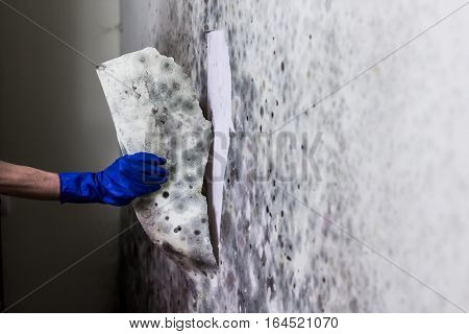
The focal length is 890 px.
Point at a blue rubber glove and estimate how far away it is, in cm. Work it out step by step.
Pixel: (115, 181)
Edges: (60, 193), (165, 170)
Apparent size = sqrt((165 - 60)^2 + (193 - 170)^2) = 107 px
Real size: about 19.7 cm
Depth = focal length * real size / apparent size = 890 * 19.7 / 107 = 163.9 cm
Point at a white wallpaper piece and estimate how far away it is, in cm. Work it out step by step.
Pixel: (172, 138)
Edges: (139, 52), (197, 269)
Apparent size = sqrt((197 - 139)^2 + (269 - 52)^2) = 225 px
Real size: about 42.2 cm
Depth = focal length * real size / apparent size = 890 * 42.2 / 225 = 166.9 cm
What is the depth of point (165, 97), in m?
1.678
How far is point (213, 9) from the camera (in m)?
1.648
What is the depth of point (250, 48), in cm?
149.8
